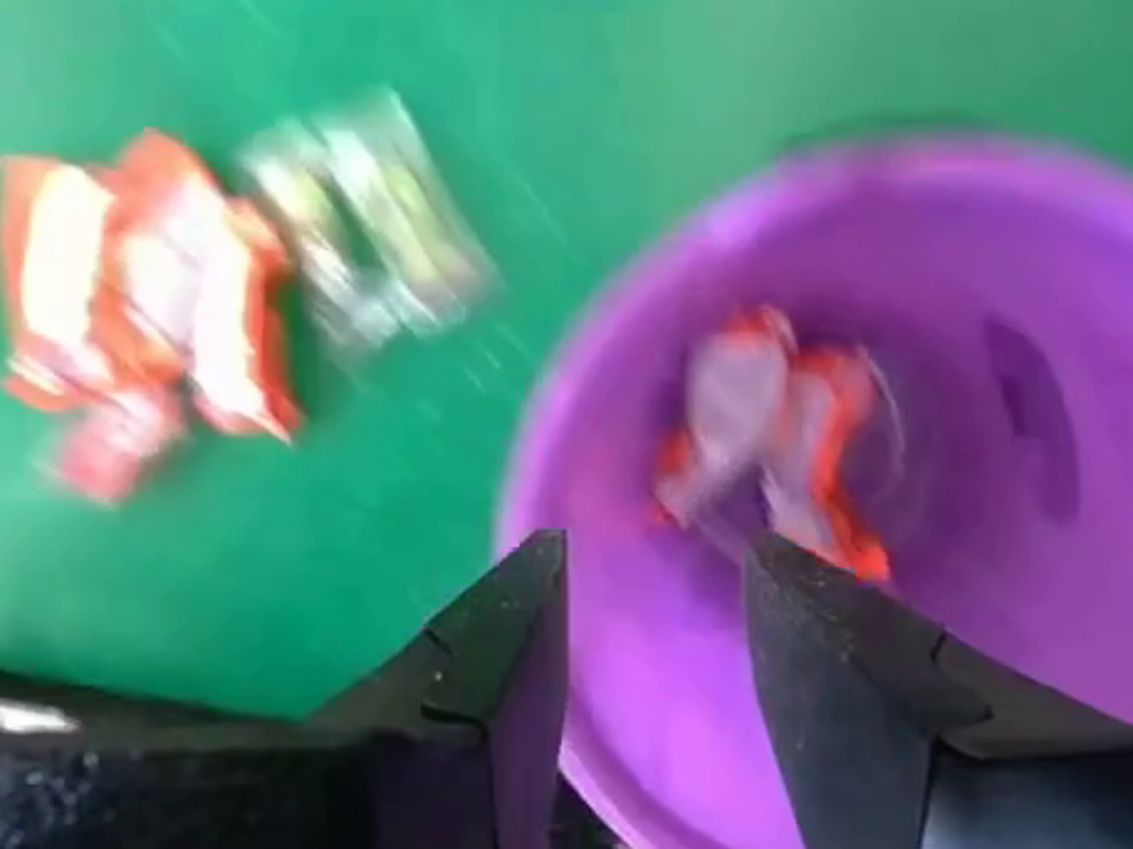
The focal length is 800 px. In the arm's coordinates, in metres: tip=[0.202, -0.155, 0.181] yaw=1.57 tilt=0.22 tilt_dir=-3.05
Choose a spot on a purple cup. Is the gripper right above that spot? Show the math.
Purple cup: at (1119, 513)
Spot straight below the gripper: (626, 411)
Offset right in the image ≈ 0.124 m
Offset up in the image ≈ -0.016 m
Image right, in the arm's axes = (cos(yaw), sin(yaw)) = (cos(1.57), sin(1.57)) = (0.001, 1.000)
Image up, in the arm's axes = (-sin(yaw), cos(yaw)) = (-1.000, 0.001)
Move = offset right × image right + offset up × image up = 0.124 × (0.001, 1.000) + (-0.016) × (-1.000, 0.001) = (0.016, 0.124) m
Goal = tip + move = (0.202, -0.155) + (0.016, 0.124) = (0.218, -0.031) m
Length of the move = √(0.016² + 0.124²) = 0.125 m
Lined up (within 0.02 m)? 0.125 ≥ 0.02, so no
